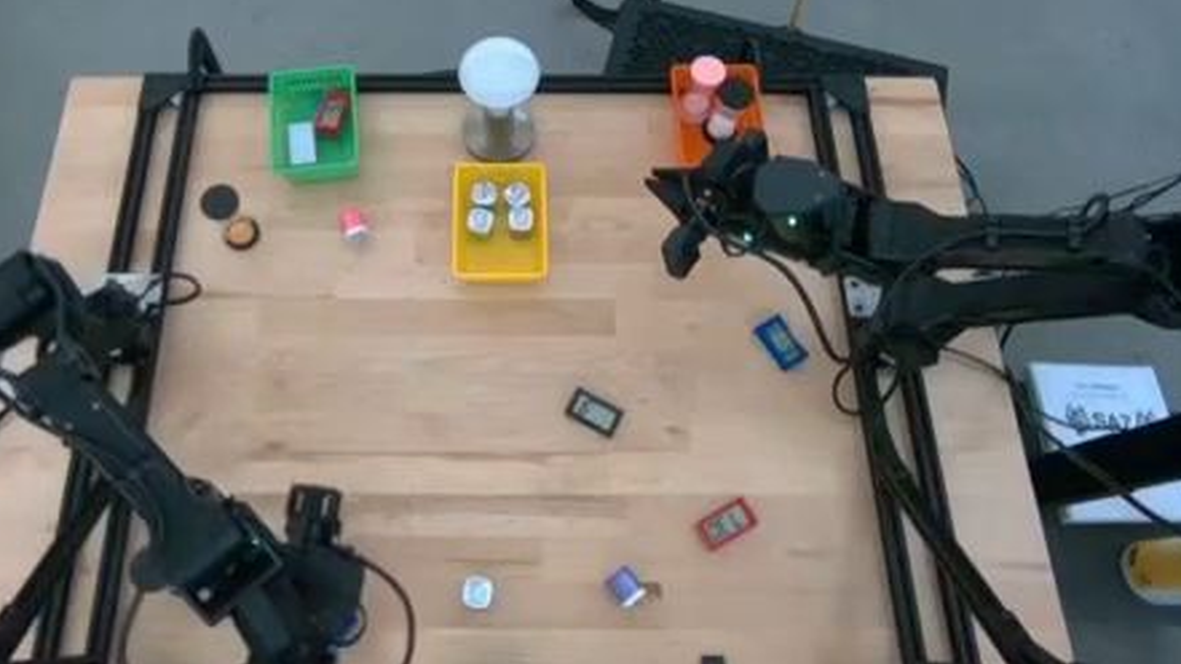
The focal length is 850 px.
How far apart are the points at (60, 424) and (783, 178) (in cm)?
63.1
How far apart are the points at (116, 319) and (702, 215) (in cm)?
62.0
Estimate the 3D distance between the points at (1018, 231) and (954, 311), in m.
0.156
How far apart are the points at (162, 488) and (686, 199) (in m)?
0.556
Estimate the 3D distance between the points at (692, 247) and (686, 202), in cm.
5.6
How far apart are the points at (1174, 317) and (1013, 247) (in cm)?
13.4
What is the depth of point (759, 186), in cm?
85.4
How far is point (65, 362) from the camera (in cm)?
62.9
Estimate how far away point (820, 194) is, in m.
0.757
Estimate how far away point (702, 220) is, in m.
0.883
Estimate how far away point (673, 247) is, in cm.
84.3
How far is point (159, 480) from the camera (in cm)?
66.5
